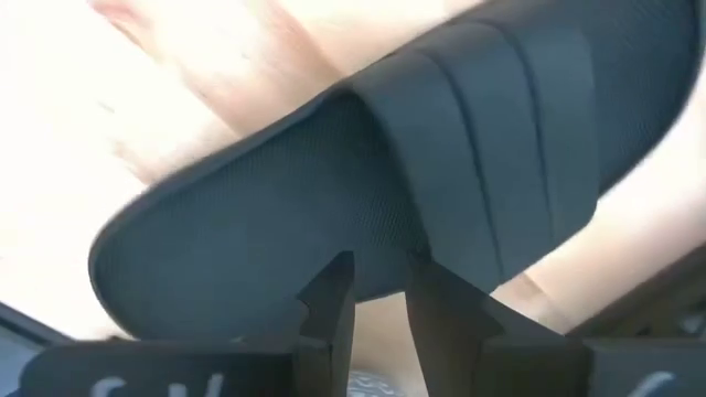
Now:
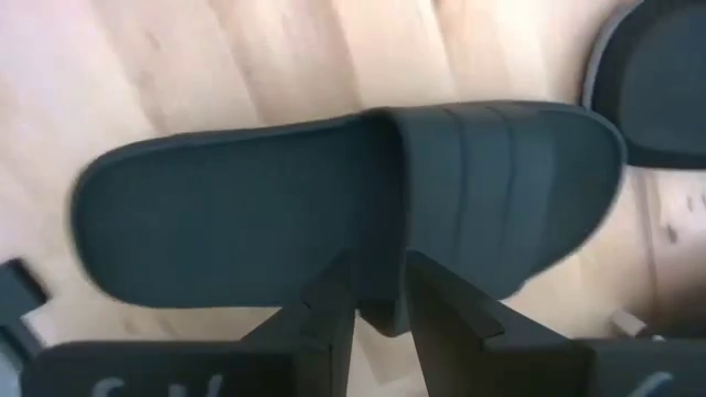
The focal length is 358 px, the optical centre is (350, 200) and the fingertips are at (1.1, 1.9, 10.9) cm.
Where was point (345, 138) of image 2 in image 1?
[326, 122]
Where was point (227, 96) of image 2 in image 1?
[198, 126]
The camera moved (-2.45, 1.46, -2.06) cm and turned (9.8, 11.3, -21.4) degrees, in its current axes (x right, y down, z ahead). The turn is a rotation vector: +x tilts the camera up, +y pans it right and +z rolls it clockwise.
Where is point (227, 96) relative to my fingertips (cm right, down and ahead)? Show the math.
Match in image 1: (198, 126)
Lens distortion: small
With the camera's turn undone = (198, 126) rotated by (-9.8, -11.3, 21.4) degrees = (145, 116)
Parallax in x = 145 − 227 = -82 px
Pixels from centre = 145 − 350 = -205 px
Depth = (focal length × move right − pixels from centre × move ahead) ÷ parallax = (358 × (-2.45) − (-205) × (-2.06)) ÷ (-82) = (-877.1 − 422.3) ÷ (-82) = -1299.4 ÷ (-82) = 15.8 cm
Right of the camera = (x − centre x) × depth ÷ focal length = (227 − 350) × 15.8 ÷ 358 = -5.4 cm
Down from the camera = (y − centre y) × depth ÷ focal length = (96 − 200) × 15.8 ÷ 358 = -4.6 cm
From the fingertips = (right, down, depth) − fingertips = (-5.4, -4.6, 15.8) − (1.1, 1.9, 10.9) = (-6.5, -6.5, 4.9) cm
Between the fingers? no
